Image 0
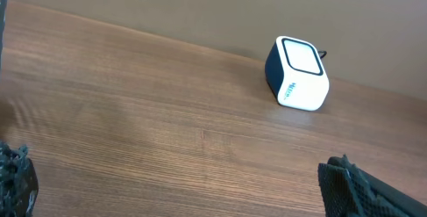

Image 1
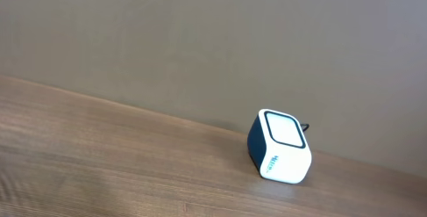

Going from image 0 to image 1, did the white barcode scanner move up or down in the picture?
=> down
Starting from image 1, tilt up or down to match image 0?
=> down
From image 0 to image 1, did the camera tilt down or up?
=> up
